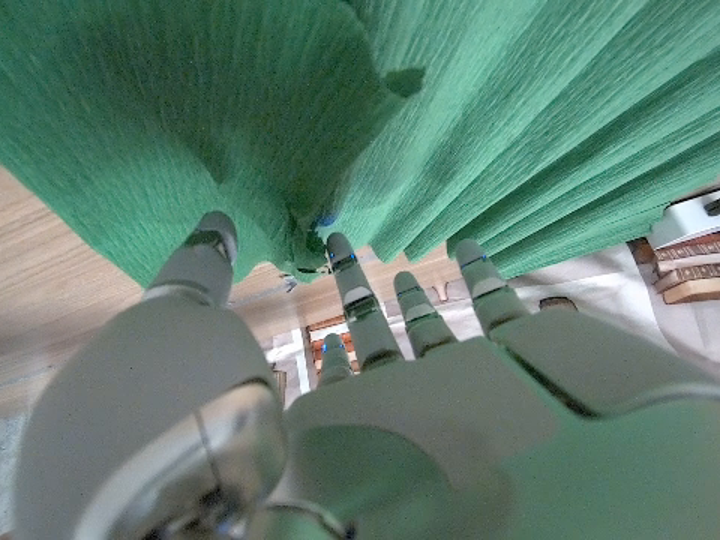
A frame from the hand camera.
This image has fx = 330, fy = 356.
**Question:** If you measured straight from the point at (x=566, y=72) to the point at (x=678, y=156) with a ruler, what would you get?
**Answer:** About 22.6 centimetres, straight-line.

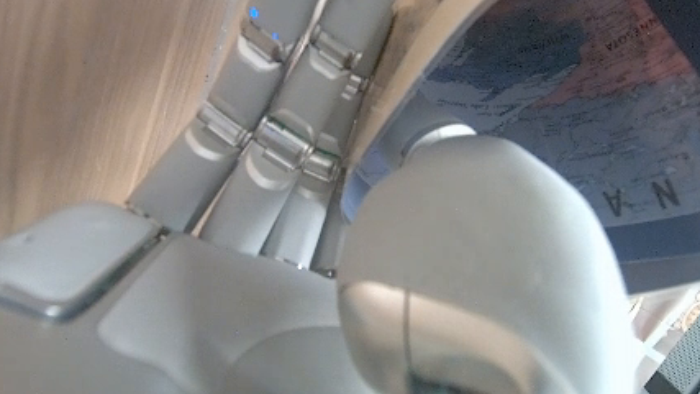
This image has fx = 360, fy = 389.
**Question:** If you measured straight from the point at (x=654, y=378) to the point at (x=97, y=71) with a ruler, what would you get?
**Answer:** About 186.3 centimetres, straight-line.

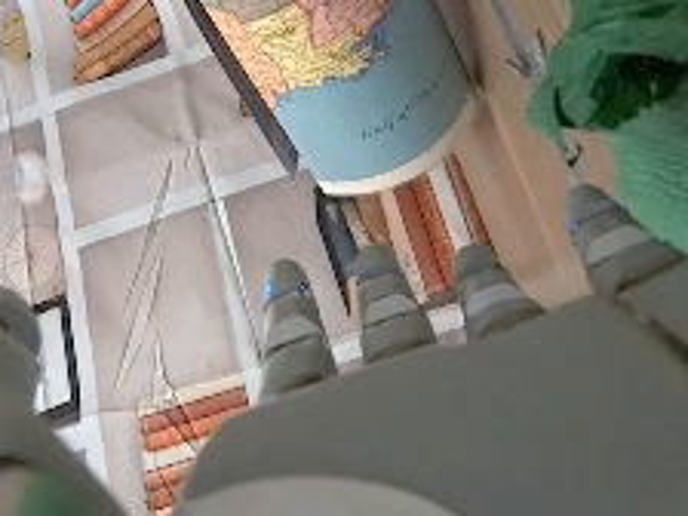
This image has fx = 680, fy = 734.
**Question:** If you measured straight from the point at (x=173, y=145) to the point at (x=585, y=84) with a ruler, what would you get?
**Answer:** About 58.1 centimetres, straight-line.

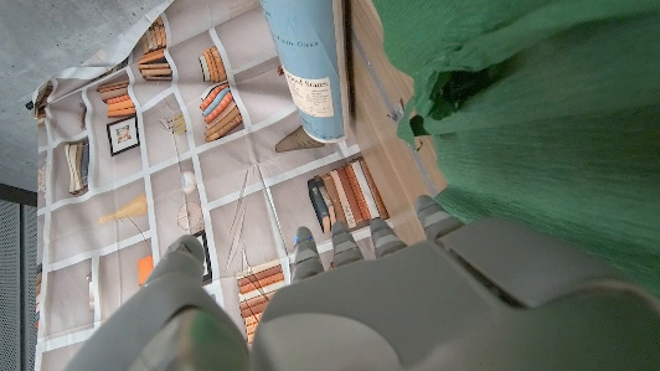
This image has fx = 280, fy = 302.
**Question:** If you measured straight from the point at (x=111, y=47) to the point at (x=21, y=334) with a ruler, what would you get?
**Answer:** About 120.9 centimetres, straight-line.

